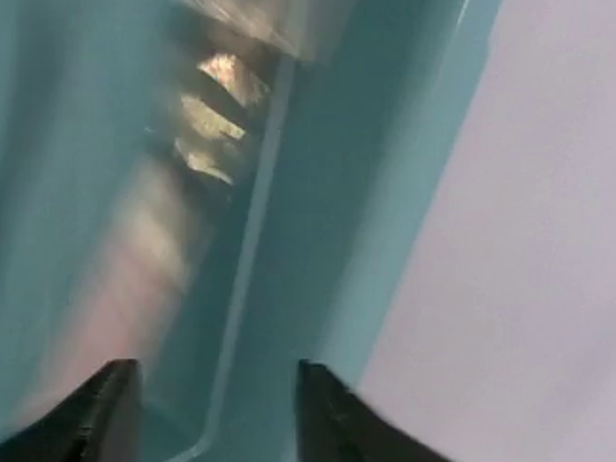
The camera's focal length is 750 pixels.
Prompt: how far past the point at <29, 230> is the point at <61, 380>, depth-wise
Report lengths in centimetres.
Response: 5.8 centimetres

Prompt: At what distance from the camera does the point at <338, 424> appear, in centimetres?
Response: 10.4 centimetres

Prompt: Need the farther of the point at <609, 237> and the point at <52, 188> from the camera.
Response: The point at <609, 237>

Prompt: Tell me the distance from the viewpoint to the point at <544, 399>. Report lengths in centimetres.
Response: 37.1 centimetres

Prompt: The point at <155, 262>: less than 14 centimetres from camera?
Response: Nope

